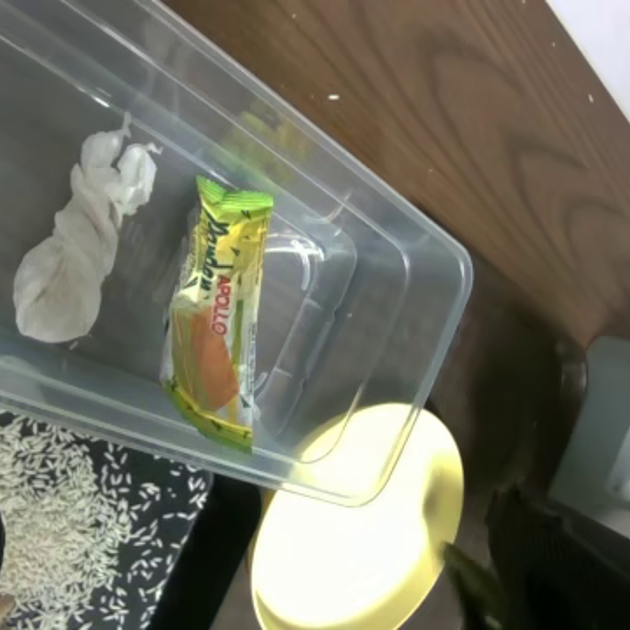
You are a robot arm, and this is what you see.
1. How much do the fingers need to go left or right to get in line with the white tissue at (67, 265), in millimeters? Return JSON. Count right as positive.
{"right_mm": -75}
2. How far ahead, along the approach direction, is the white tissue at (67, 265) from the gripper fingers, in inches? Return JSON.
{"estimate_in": 6.3}
